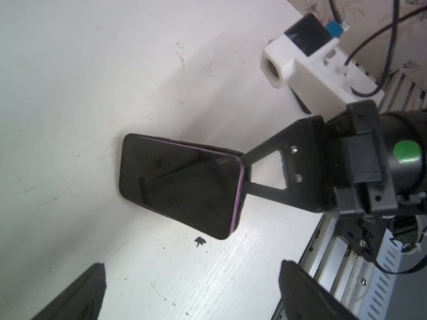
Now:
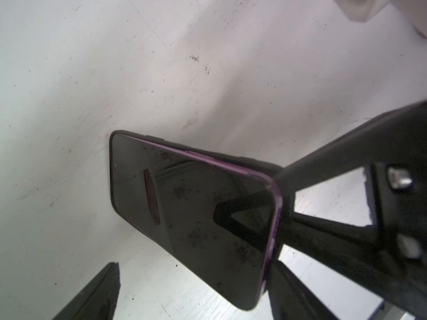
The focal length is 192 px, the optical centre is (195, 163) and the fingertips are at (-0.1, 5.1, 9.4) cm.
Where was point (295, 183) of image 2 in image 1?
[251, 158]
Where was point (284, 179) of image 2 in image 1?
[245, 157]
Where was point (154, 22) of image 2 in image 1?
[154, 75]
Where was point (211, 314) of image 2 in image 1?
[189, 286]
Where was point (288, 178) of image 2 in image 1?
[247, 156]
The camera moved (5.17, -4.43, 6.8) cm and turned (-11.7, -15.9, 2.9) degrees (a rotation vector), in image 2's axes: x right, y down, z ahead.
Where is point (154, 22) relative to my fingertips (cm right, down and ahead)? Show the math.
Match in image 1: (154, 75)
Lens distortion: small
Corrected for the turn = (154, 75) rotated by (11.7, 15.9, -2.9) degrees = (200, 26)
Disparity in x = 200 − 154 = 46 px
Pixels from centre = 200 − 195 = 5 px
Depth = (focal length × move right − pixels from centre × move ahead) / disparity = (192 × 5.17 − 5 × 6.8) / 46 = (992.64 − 34) / 46 = 958.64 / 46 = 20.8 cm
Right of the camera ≈ -4.4 cm
Down from the camera ≈ -14.3 cm
From the fingertips = (right, down, depth) − fingertips = (-4.4, -14.3, 20.8) − (-0.1, 5.1, 9.4) = (-4.3, -19.4, 11.4) cm
Between the fingers? no
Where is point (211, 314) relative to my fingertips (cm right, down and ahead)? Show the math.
Match in image 1: (189, 286)
Lens distortion: small
Corrected for the turn = (189, 286) rotated by (11.7, 15.9, -2.9) degrees = (246, 238)
Disparity in y = 238 − 314 = -76 px
Pixels from centre = 238 − 163 = 75 px
Depth = (focal length × move down − pixels from centre × move ahead) / disparity = (192 × (-4.43) − 75 × 6.8) / (-76) = (-850.56 − 510) / (-76) = -1360.56 / (-76) = 17.9 cm
Right of the camera ≈ 1.5 cm
Down from the camera ≈ 13.2 cm
From the fingertips = (right, down, depth) − fingertips = (1.5, 13.2, 17.9) − (-0.1, 5.1, 9.4) = (1.6, 8.1, 8.5) cm
Between the fingers? no
